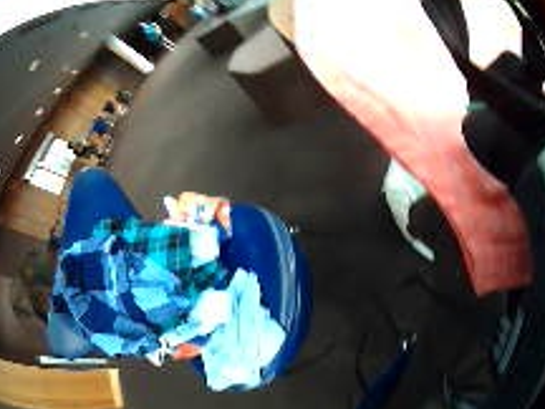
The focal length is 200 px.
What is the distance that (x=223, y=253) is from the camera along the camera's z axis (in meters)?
0.47

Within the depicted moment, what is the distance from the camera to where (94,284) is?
0.26 metres

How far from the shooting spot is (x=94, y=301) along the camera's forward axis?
252mm

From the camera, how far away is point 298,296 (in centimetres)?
34.4

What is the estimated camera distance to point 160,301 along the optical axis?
0.905ft

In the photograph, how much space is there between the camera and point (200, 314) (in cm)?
31.6

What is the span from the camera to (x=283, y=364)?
0.31m

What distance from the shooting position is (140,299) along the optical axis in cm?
27.0
